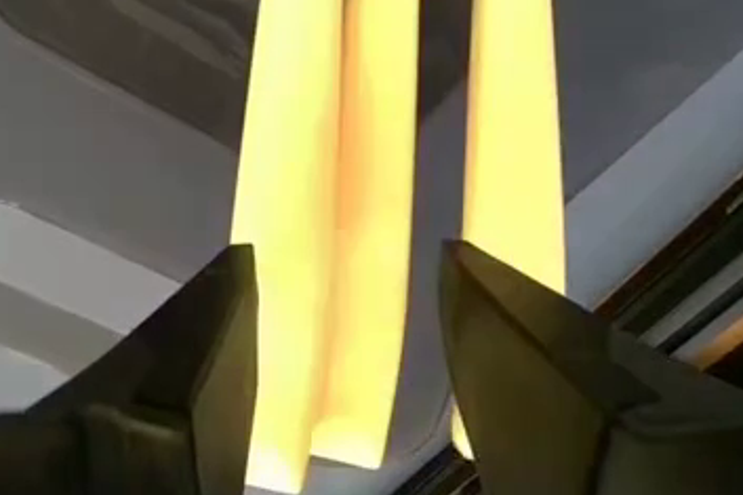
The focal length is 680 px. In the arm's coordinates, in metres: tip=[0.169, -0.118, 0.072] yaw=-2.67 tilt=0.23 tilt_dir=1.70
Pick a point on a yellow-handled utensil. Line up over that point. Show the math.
Yellow-handled utensil: at (514, 156)
Where the gripper would land: (339, 288)
Offset right in the picture ≈ 0.027 m
Offset up in the picture ≈ 0.017 m
Picture right, in the arm's axes = (cos(yaw), sin(yaw)) = (cos(-2.67), sin(-2.67)) = (-0.891, -0.454)
Picture up, in the arm's axes = (-sin(yaw), cos(yaw)) = (0.454, -0.891)
Move = offset right × picture right + offset up × picture up = 0.027 × (-0.891, -0.454) + 0.017 × (0.454, -0.891) = (-0.016, -0.027) m
Goal = tip + move = (0.169, -0.118) + (-0.016, -0.027) = (0.153, -0.145) m
Distance to move = √((-0.016)² + (-0.027)²) = 0.031 m
Lined up to begin with (within 0.02 m)? 0.031 ≥ 0.02, so no
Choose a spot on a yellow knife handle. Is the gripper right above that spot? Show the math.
Yellow knife handle: at (377, 114)
Where the gripper would land: (339, 288)
Offset right in the picture ≈ 0.004 m
Offset up in the picture ≈ 0.024 m
Picture right, in the arm's axes = (cos(yaw), sin(yaw)) = (cos(-2.67), sin(-2.67)) = (-0.891, -0.454)
Picture up, in the arm's axes = (-sin(yaw), cos(yaw)) = (0.454, -0.891)
Move = offset right × picture right + offset up × picture up = 0.004 × (-0.891, -0.454) + 0.024 × (0.454, -0.891) = (0.007, -0.023) m
Goal = tip + move = (0.169, -0.118) + (0.007, -0.023) = (0.176, -0.141) m
Distance to move = √(0.007² + (-0.023)²) = 0.024 m
Lined up (within 0.02 m)? 0.024 ≥ 0.02, so no
